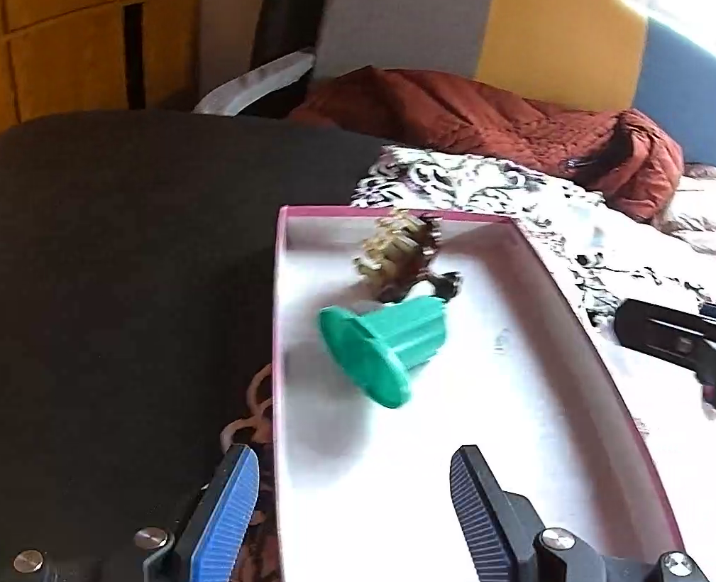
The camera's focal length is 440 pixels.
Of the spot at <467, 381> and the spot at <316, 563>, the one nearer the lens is the spot at <316, 563>.
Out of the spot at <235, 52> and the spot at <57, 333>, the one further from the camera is the spot at <235, 52>.
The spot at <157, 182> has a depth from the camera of 39 cm.
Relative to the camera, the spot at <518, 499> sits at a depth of 8 cm.
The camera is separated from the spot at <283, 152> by 46 cm.
